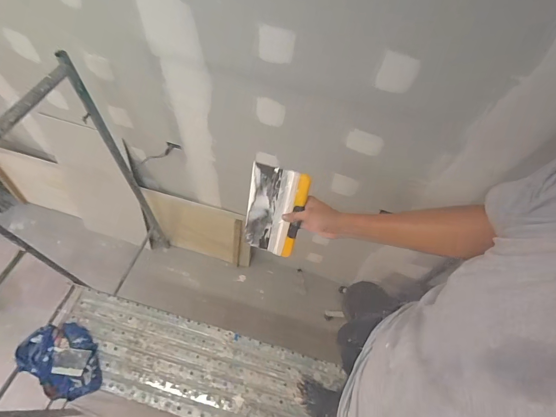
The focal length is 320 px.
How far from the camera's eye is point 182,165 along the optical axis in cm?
173.7

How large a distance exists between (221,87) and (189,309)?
1.44 metres

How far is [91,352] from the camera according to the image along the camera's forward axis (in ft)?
4.36

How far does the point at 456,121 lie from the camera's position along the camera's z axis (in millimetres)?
974

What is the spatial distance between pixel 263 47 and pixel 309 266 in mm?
1583

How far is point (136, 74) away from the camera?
133.7 centimetres

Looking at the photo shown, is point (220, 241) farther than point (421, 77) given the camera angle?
Yes

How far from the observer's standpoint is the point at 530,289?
0.25m

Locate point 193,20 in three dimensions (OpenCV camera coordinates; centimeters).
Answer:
(-27.3, -60.3, 101.5)

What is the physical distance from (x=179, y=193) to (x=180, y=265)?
58.6 cm

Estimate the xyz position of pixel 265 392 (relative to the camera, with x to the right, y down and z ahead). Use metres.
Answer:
(-0.053, 0.760, 1.304)

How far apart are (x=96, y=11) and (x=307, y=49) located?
78.1 cm

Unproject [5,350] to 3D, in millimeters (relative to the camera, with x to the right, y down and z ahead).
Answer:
(-1578, 820, 1829)

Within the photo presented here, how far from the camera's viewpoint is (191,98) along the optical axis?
1.42m

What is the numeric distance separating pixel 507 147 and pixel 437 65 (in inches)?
14.22

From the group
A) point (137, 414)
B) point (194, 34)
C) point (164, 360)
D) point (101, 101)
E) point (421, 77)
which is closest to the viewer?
point (421, 77)

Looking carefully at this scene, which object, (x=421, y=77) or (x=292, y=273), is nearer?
(x=421, y=77)

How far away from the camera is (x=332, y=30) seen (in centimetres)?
87.1

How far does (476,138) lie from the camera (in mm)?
992

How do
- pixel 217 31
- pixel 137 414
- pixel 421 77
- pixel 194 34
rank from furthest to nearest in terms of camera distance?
pixel 137 414
pixel 194 34
pixel 217 31
pixel 421 77

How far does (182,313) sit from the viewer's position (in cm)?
202.0

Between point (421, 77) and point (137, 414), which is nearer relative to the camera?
point (421, 77)

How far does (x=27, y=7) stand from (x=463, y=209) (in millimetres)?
1619
